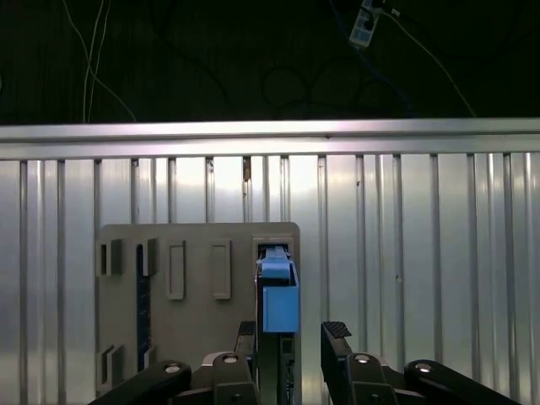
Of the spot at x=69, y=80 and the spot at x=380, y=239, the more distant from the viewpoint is the spot at x=69, y=80.
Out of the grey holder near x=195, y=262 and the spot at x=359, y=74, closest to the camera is the grey holder near x=195, y=262.
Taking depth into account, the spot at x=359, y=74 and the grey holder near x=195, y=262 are 107.5 centimeters apart.
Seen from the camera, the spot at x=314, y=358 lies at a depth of 34.8 centimeters.
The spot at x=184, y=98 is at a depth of 119.5 centimeters.
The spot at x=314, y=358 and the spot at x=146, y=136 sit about 29.3 centimeters from each other.
